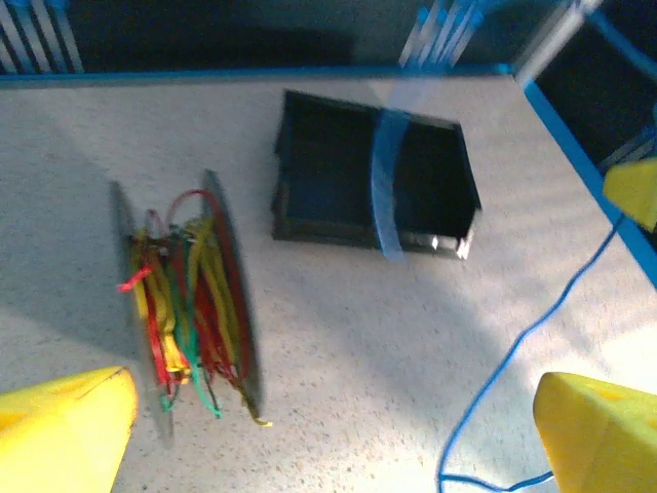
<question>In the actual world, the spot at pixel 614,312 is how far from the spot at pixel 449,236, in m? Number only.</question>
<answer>0.286</answer>
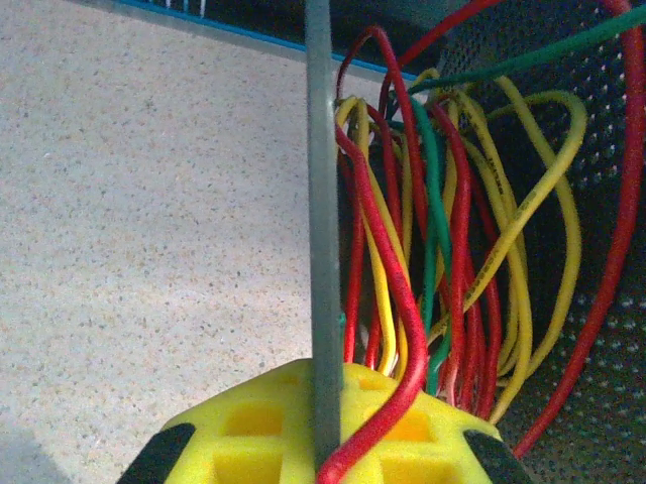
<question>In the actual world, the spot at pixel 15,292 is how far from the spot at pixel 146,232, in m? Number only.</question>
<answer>0.105</answer>
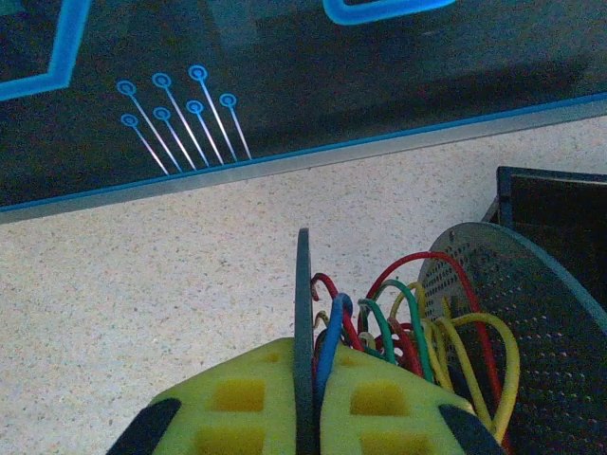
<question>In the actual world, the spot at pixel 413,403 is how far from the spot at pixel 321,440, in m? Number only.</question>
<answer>0.019</answer>
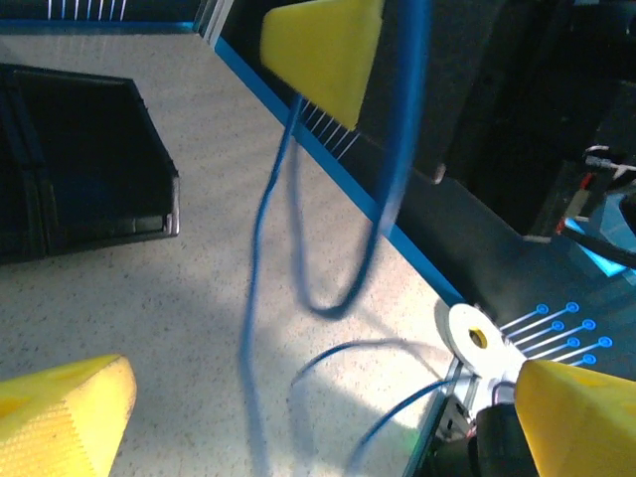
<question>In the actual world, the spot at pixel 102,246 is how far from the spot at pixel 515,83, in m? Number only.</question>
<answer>0.365</answer>
